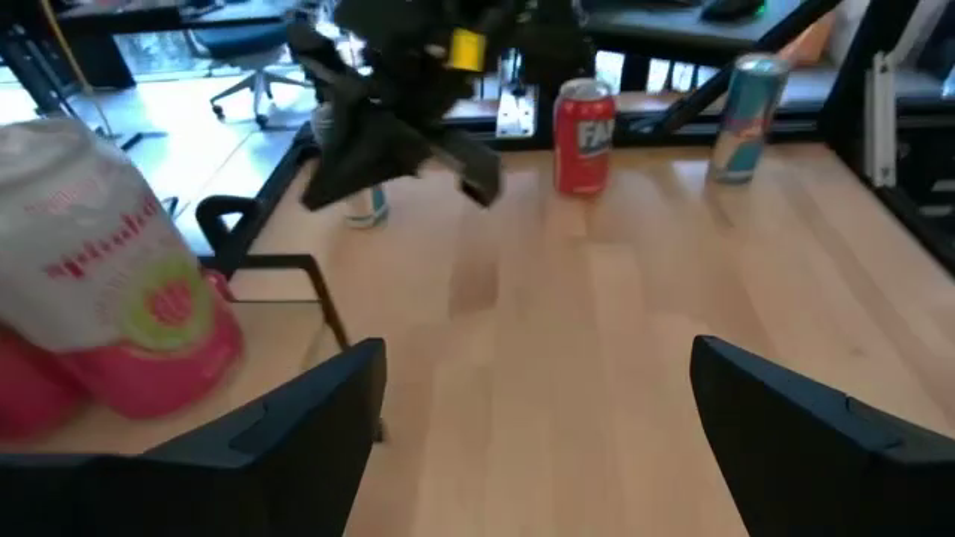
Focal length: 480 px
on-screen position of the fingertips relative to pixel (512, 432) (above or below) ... above
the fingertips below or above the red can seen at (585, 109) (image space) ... below
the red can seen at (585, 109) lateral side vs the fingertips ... right
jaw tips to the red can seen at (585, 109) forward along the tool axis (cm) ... 43.4
